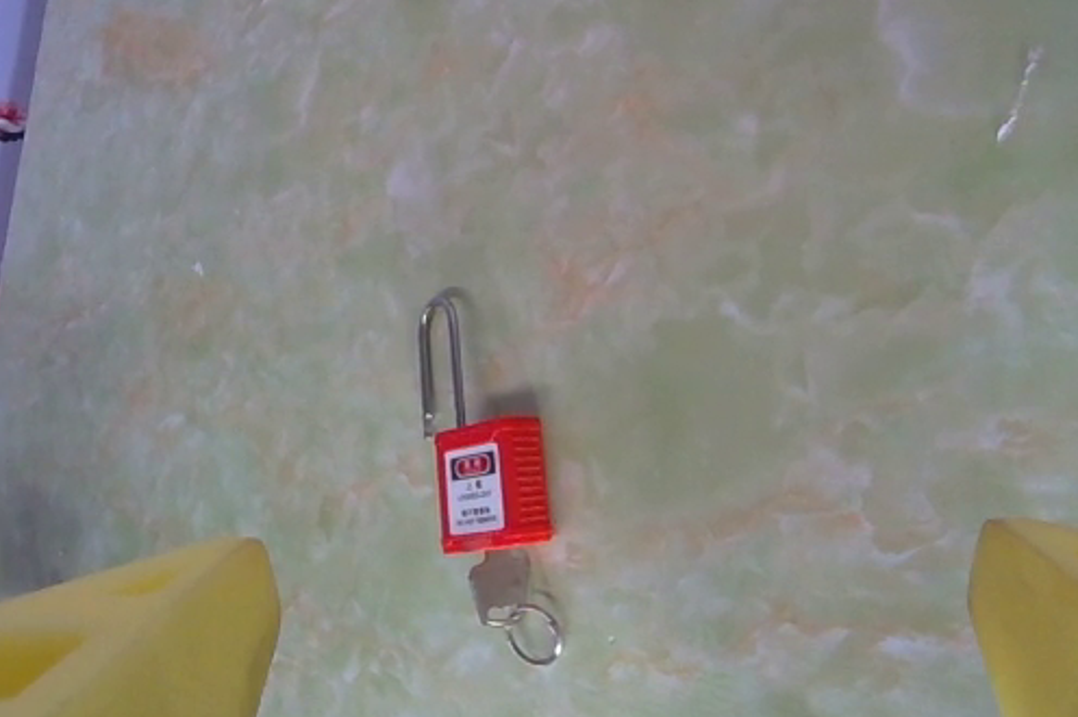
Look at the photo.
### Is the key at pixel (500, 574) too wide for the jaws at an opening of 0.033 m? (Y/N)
N

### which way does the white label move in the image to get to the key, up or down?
down

